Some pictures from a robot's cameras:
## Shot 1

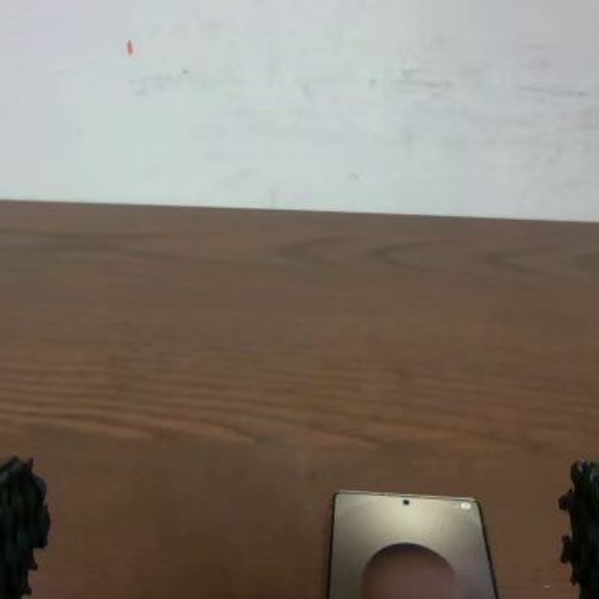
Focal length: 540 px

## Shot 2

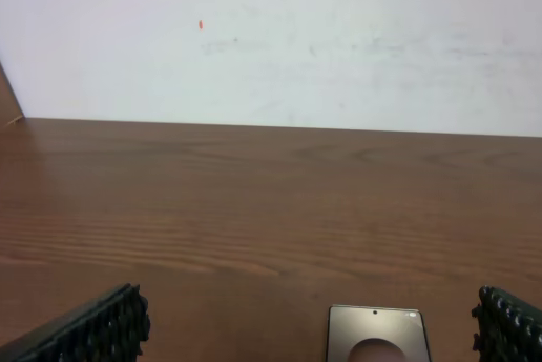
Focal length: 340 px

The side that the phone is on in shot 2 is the right.
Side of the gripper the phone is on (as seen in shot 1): right
